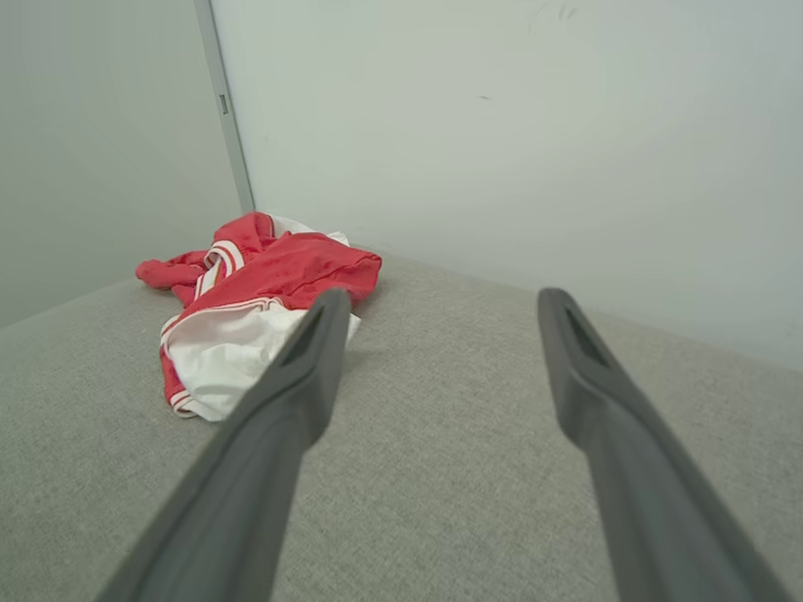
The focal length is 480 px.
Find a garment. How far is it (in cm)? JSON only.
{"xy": [257, 299], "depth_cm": 35.0}
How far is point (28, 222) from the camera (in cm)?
74.2
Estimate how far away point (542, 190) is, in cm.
61.0
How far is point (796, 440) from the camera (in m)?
0.269
